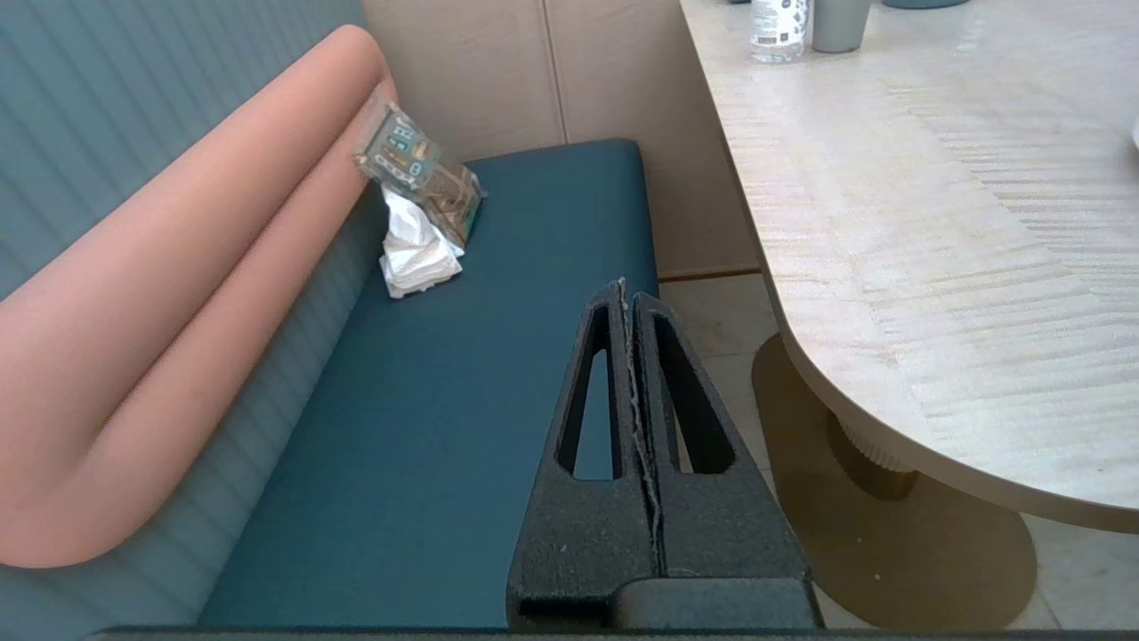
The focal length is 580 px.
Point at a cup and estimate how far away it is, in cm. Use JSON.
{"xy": [840, 28], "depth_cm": 73.9}
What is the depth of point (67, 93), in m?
0.540
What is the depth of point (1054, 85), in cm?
58.2
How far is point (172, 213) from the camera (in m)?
0.628
